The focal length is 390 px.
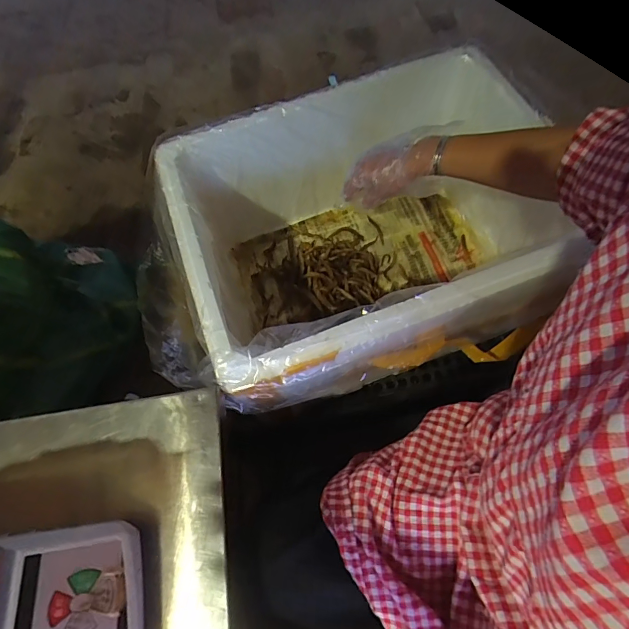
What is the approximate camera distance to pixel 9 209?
134.3 centimetres

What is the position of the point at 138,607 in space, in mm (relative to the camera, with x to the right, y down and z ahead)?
(-167, 278, 375)

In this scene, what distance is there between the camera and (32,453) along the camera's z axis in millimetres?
451

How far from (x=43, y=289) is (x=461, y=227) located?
0.933 m

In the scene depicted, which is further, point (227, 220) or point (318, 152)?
point (227, 220)

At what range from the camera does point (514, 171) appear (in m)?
0.448

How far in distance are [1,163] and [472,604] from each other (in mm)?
1907

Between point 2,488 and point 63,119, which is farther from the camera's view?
point 63,119

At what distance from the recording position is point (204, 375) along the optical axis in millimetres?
499

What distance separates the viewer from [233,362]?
493 mm

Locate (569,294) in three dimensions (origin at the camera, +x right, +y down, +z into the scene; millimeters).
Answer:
(182, -14, 281)

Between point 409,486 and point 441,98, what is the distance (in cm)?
67.8

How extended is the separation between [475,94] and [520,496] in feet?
2.498

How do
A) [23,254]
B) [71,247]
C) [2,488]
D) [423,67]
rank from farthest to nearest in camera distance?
[71,247], [23,254], [423,67], [2,488]

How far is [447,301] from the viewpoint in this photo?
50.7 centimetres

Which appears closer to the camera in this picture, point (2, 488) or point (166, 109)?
point (2, 488)

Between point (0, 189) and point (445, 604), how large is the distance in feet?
5.593

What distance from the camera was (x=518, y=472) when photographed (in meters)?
0.251

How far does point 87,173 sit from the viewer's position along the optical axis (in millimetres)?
1296

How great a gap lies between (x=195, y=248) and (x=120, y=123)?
1178 millimetres

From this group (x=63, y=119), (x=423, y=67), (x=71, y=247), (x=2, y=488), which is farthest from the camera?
(x=63, y=119)

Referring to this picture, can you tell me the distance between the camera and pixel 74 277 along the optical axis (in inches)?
39.33

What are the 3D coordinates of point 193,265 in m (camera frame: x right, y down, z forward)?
(-0.171, -0.068, 0.556)
